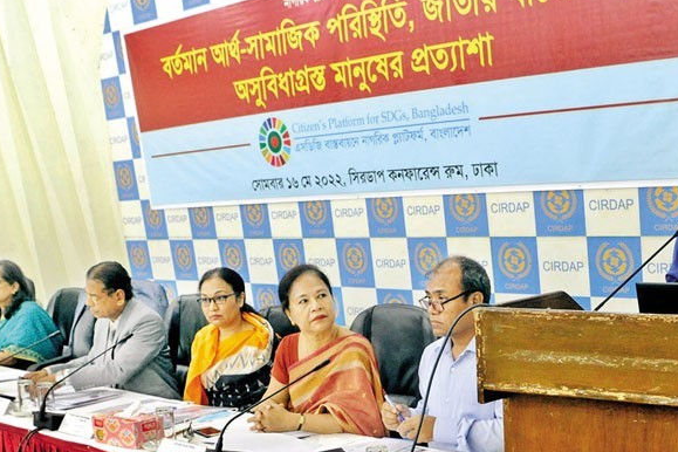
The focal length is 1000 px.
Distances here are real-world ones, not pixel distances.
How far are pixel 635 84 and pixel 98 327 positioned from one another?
2.59 meters

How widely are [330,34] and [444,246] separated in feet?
3.18

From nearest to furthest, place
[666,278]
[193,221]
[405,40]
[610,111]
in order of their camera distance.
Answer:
[666,278]
[610,111]
[405,40]
[193,221]

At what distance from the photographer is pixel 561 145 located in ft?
10.8

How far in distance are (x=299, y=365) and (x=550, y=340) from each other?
1.83 metres

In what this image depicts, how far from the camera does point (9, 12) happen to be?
5.40 meters

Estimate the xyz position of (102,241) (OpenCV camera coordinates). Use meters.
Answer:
(-1.24, 0.08, 5.31)

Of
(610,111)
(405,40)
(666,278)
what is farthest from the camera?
(405,40)

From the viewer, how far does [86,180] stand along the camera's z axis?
17.4 ft

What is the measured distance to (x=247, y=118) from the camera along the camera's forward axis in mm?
4396

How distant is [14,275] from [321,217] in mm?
1848

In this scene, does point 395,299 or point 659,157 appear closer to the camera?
point 659,157

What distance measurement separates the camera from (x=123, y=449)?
291 cm

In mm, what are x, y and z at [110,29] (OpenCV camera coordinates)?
(-1108, -952, 4916)

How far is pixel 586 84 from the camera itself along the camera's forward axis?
10.6 feet

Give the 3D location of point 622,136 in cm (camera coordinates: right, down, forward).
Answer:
(89, -28, 314)

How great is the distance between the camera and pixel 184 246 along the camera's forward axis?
4835mm

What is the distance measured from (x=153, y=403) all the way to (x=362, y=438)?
954 millimetres

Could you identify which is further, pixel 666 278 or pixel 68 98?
pixel 68 98

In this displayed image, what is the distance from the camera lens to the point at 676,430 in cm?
144

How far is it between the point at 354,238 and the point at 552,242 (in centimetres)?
95

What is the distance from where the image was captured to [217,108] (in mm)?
4518

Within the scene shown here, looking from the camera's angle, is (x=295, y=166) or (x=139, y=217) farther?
(x=139, y=217)
